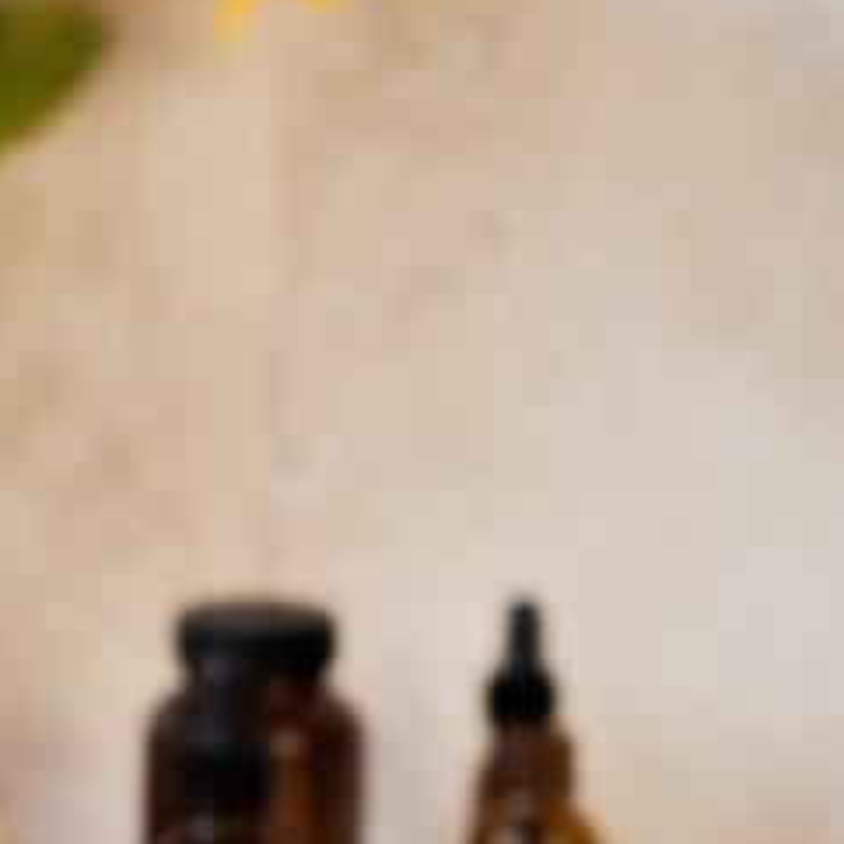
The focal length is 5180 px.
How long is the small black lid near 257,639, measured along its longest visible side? ~34 mm.
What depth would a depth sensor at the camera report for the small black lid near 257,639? ~1106 mm.
